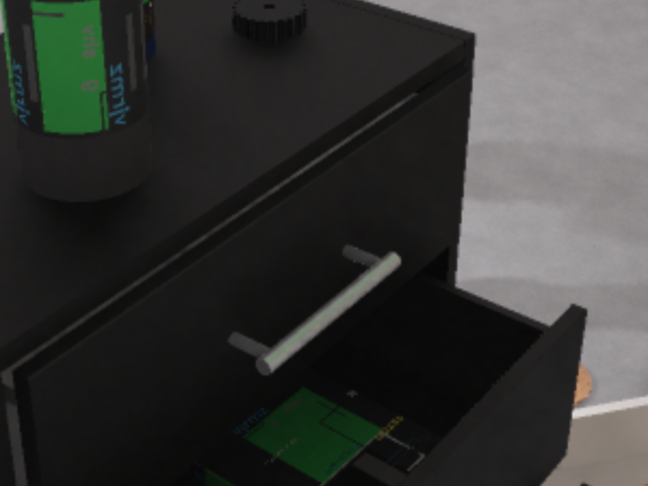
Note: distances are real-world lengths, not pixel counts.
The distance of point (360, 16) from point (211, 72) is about 5.4 inches.
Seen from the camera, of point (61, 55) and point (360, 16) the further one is point (360, 16).
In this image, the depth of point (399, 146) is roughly 33.4 inches.
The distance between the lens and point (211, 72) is 33.6 inches.
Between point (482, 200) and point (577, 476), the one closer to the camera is point (577, 476).
